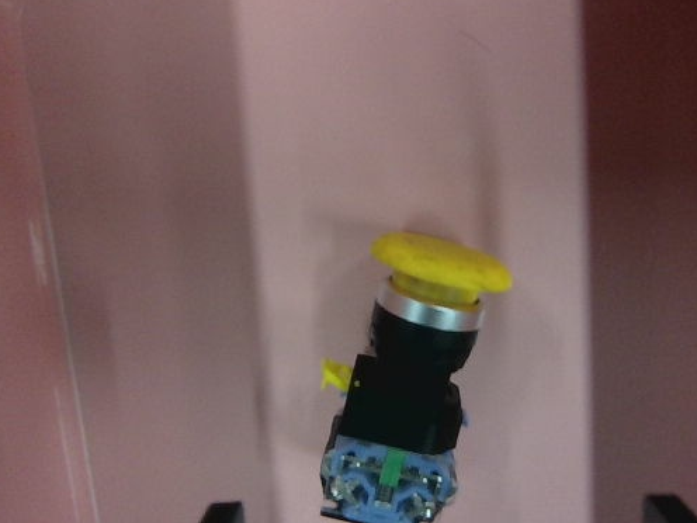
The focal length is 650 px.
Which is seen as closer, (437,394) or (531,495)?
(437,394)

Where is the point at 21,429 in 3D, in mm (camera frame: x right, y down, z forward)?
(-89, 46, 182)

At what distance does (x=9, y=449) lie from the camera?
6.91 inches

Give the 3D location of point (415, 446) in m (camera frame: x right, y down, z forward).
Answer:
(0.017, 0.048, 0.169)

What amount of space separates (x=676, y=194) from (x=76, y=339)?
184mm

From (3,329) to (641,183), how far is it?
18.1 cm

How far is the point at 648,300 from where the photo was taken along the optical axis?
19.1 centimetres

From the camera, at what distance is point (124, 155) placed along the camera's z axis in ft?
0.634

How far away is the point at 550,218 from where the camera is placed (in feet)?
0.619

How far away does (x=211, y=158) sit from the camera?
0.192 meters

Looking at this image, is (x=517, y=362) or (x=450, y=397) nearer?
(x=450, y=397)

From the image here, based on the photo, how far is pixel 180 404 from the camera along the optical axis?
204mm

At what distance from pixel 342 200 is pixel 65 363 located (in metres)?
0.098

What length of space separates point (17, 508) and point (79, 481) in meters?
0.030

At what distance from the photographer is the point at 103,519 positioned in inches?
8.34

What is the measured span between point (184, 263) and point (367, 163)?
0.062 m

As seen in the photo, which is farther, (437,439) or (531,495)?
(531,495)

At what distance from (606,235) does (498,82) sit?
55 mm

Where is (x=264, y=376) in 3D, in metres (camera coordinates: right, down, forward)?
(-0.026, 0.035, 0.201)

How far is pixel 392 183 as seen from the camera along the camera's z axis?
0.190 m

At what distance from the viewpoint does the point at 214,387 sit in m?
0.203
